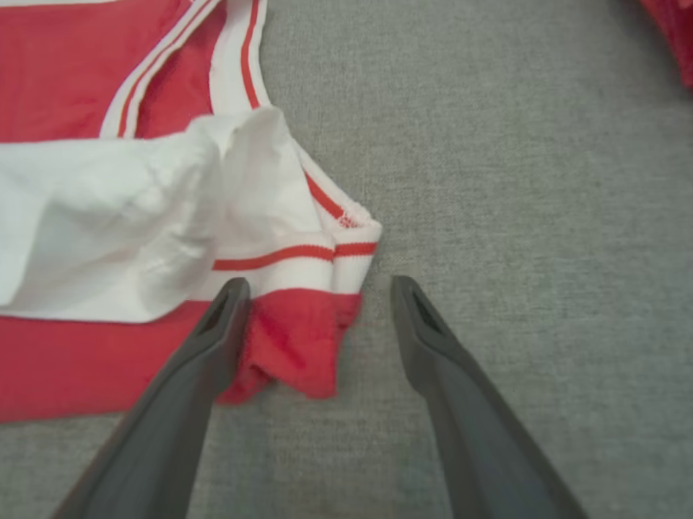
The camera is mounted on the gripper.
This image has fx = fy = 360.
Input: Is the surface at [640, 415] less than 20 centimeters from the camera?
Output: Yes.
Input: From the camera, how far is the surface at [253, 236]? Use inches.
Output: 4.3 inches.
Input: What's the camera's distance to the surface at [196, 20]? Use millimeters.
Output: 154 millimeters.
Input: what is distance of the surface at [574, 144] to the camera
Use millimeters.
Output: 125 millimeters.
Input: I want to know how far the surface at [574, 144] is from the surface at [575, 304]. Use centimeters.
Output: 5.7 centimeters.
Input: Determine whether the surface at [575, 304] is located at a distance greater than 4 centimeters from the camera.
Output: Yes.
